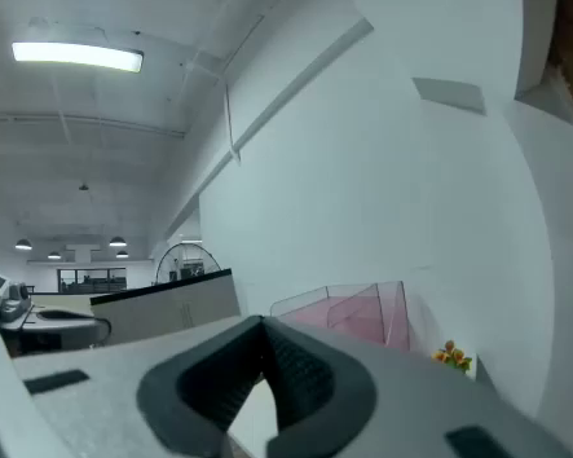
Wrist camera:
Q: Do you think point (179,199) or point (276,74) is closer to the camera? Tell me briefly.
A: It's point (276,74).
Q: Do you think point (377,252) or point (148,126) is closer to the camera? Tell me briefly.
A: It's point (377,252).
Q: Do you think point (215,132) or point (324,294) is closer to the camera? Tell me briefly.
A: It's point (324,294).
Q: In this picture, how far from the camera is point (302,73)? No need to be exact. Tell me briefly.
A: 90 centimetres.
